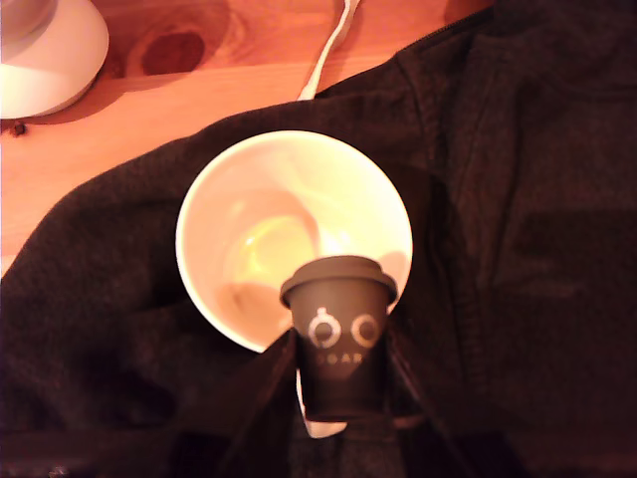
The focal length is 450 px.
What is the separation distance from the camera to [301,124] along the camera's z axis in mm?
247

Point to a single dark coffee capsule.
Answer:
[337,334]
